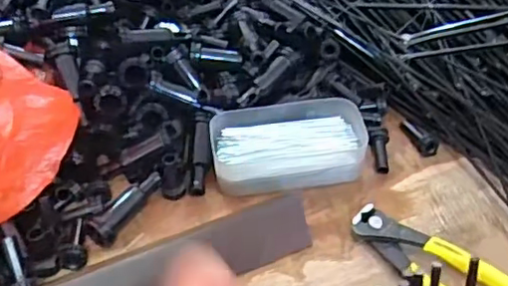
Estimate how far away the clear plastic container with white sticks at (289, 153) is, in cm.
47.8
